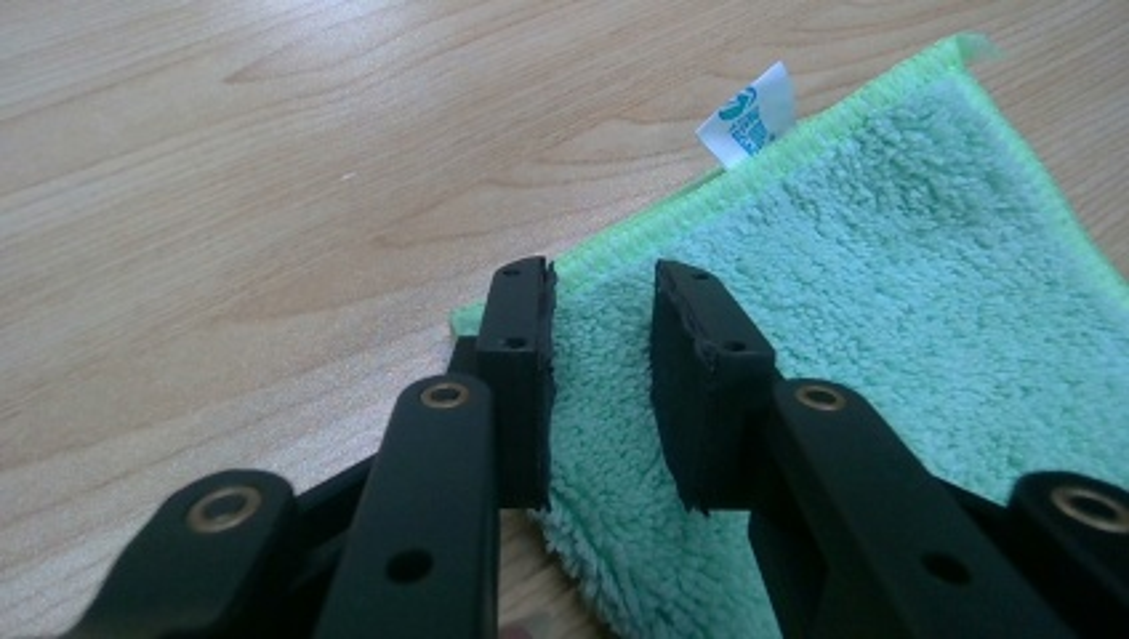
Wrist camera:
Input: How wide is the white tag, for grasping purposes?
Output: 11 millimeters
